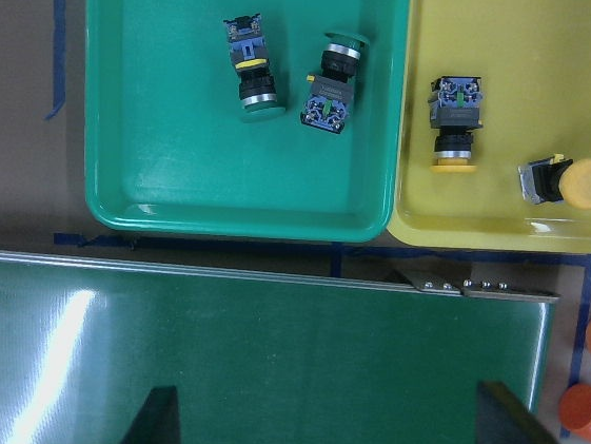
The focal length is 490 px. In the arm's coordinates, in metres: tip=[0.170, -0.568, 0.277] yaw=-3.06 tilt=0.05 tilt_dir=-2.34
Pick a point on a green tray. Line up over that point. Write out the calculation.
Green tray: pixel (176, 165)
Going straight down, the gripper lands at: (289, 259)
Gap right in the picture ≈ -0.095 m
Gap up in the picture ≈ 0.086 m
Picture right, in the arm's axes = (cos(yaw), sin(yaw)) = (cos(-3.06), sin(-3.06)) = (-0.997, -0.082)
Picture up, in the arm's axes = (-sin(yaw), cos(yaw)) = (0.082, -0.997)
Move = gap right * picture right + gap up * picture up = -0.095 * (-0.997, -0.082) + 0.086 * (0.082, -0.997) = (0.102, -0.078) m
Target = tip + move = (0.170, -0.568) + (0.102, -0.078) = (0.272, -0.646) m
Length of the move = sqrt(0.102^2 + (-0.078)^2) = 0.128 m
Lined up already (within 0.02 m)? 0.128 >= 0.02, so no
